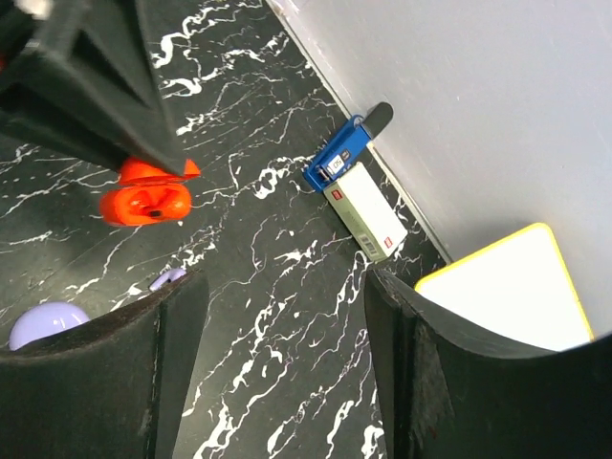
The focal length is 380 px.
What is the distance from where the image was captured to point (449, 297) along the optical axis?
49.3 centimetres

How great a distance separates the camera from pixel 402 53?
469 millimetres

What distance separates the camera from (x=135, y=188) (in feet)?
0.637

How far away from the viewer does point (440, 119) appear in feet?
1.631

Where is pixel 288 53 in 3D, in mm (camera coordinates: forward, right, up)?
(487, -24, 234)

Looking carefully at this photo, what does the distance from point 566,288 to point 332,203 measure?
0.346 m

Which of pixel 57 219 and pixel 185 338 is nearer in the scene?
pixel 185 338

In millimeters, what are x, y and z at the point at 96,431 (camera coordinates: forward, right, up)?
(66, -38, -35)

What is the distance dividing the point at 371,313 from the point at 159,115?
0.454 feet

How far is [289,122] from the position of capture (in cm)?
46.2

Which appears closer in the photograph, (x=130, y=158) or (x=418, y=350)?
(x=418, y=350)

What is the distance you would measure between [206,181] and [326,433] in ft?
0.965

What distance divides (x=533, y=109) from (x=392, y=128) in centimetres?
17.8

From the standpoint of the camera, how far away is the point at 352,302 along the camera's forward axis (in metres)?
0.460

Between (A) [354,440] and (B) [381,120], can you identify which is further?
(B) [381,120]

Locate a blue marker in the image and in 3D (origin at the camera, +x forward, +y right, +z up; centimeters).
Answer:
(339, 158), at (44.4, 3.9, 8.8)

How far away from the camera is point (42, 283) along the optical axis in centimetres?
28.2

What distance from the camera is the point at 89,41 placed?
5.70 inches

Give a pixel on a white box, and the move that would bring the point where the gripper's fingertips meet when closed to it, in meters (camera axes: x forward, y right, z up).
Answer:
(363, 218), offset (0.302, 0.076, 0.034)
